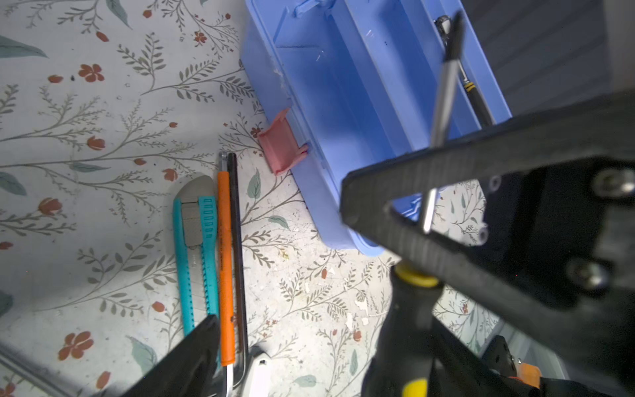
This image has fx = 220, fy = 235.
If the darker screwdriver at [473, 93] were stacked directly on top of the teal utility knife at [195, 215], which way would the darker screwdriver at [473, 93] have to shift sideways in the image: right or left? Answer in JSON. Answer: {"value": "left"}
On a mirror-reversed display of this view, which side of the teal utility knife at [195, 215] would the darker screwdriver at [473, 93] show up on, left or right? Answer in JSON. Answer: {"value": "left"}
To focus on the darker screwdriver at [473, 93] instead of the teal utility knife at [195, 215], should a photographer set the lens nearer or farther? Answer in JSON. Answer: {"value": "farther"}
